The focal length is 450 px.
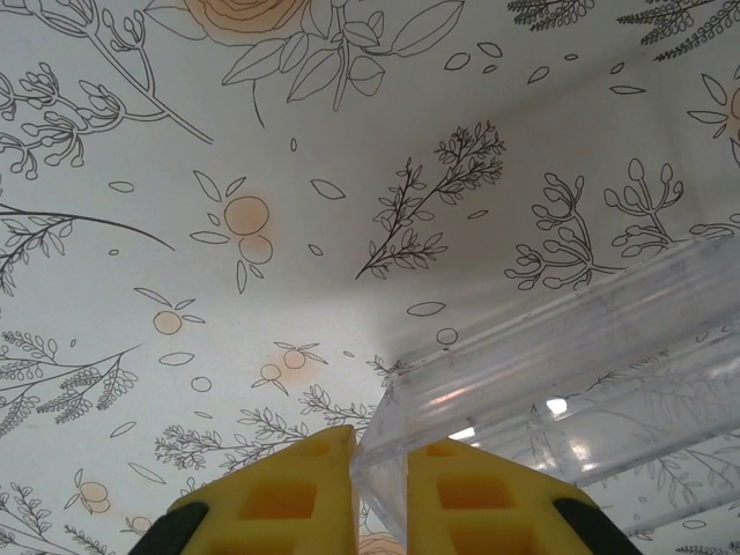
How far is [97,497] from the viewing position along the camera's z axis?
0.158 metres

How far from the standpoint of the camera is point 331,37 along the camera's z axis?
0.114 m

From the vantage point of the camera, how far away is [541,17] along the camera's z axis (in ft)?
0.369

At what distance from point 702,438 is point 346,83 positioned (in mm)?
160

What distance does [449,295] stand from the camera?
0.135 m

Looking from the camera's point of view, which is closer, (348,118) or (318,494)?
(318,494)

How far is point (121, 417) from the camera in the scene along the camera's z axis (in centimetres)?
14.8

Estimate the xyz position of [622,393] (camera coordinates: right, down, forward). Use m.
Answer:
(0.082, 0.038, 0.148)

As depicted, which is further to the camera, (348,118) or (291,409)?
(291,409)

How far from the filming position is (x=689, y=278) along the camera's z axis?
0.126m

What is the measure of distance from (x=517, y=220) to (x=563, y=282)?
0.080 feet

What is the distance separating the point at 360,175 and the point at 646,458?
0.134m

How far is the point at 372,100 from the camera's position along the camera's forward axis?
0.388ft

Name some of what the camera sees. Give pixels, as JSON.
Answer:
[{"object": "clear plastic box", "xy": [578, 360]}]

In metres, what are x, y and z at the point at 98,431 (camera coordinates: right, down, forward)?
(-0.092, 0.052, 0.150)

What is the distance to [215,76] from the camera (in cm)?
11.7

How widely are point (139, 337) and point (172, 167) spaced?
5.4cm

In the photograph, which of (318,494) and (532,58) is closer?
(318,494)
